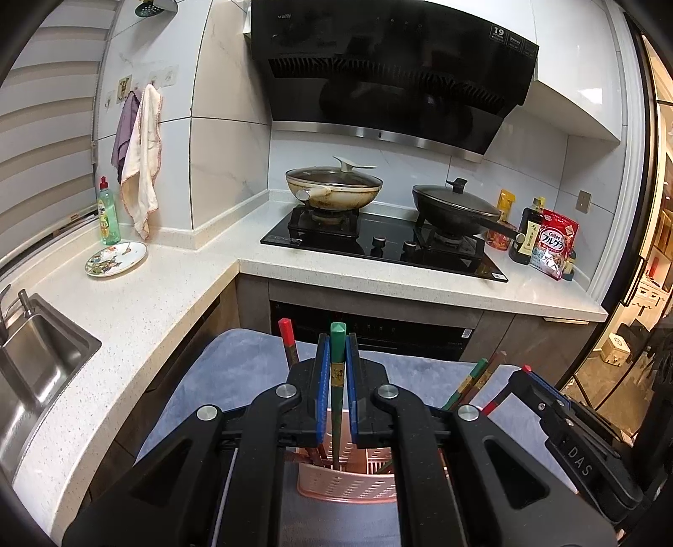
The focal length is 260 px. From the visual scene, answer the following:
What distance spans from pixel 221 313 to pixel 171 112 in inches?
21.00

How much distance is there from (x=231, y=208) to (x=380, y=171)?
625 millimetres

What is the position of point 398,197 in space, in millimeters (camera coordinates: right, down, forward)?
(269, -329, 1081)

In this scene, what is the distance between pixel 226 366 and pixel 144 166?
0.536 m

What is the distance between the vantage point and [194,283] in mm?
499

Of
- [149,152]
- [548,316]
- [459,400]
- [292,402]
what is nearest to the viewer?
[292,402]

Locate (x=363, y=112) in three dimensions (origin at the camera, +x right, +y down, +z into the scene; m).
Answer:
(0.097, -0.601, 0.837)

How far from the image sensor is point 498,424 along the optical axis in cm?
33.1

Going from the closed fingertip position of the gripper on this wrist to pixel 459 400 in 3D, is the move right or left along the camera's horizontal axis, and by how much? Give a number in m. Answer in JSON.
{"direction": "right", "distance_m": 0.110}

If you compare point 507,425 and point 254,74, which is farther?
point 254,74

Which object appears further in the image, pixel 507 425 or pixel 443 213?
pixel 443 213

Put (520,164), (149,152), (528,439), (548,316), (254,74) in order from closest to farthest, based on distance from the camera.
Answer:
1. (528,439)
2. (149,152)
3. (548,316)
4. (254,74)
5. (520,164)

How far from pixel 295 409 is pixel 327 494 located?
256mm

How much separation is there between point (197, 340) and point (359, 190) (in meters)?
0.576

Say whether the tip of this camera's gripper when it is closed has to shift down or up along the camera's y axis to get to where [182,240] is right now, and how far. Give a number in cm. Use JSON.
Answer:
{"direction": "up", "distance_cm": 12.5}

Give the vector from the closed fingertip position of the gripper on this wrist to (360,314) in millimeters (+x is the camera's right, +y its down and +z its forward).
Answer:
(60, 73, 540)

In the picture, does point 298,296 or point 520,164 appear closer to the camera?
point 298,296

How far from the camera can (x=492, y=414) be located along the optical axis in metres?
0.351

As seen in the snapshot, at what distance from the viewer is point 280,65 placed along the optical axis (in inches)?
25.58

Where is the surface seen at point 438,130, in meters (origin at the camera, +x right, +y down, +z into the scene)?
(0.390, -0.551, 0.836)

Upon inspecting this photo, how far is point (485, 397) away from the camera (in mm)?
386

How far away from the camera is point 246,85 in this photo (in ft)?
2.170

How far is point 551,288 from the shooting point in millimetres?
687

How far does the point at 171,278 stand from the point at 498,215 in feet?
3.036

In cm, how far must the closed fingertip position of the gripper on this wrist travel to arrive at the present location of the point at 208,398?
32.4

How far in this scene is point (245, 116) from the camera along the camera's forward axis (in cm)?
72.8

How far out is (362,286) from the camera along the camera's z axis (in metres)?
0.618
